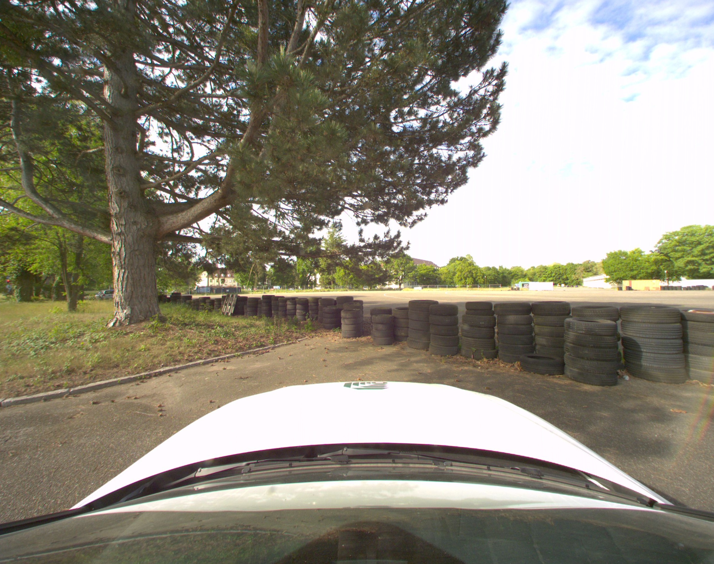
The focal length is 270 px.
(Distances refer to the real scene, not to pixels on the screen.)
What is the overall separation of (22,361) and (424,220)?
33.1ft

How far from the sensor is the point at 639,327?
4.14 metres

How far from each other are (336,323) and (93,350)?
6104 millimetres

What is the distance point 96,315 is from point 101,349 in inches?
406

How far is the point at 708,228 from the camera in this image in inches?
2767

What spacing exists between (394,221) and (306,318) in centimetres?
577

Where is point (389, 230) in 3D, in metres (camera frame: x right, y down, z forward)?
(1.13, -2.01, 10.82)

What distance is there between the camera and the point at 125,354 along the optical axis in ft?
17.1

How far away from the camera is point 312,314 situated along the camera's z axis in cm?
1153

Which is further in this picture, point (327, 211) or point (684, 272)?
point (684, 272)

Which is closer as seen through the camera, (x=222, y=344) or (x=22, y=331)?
(x=222, y=344)

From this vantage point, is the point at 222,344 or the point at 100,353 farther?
the point at 222,344

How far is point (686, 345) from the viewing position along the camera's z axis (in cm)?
406

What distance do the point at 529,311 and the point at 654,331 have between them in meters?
1.65

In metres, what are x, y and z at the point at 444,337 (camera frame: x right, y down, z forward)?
(1.82, 1.24, 5.90)

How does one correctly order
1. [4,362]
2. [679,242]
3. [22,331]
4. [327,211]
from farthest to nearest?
[679,242]
[22,331]
[4,362]
[327,211]

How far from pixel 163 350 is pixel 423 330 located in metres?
5.70

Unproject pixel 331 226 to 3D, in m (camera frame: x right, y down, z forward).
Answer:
(-1.36, -2.39, 12.02)

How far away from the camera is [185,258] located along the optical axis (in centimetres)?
1369

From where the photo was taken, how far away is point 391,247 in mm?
11151

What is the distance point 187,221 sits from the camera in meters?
7.74

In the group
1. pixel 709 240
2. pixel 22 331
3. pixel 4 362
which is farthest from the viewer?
pixel 709 240

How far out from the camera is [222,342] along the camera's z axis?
6370mm
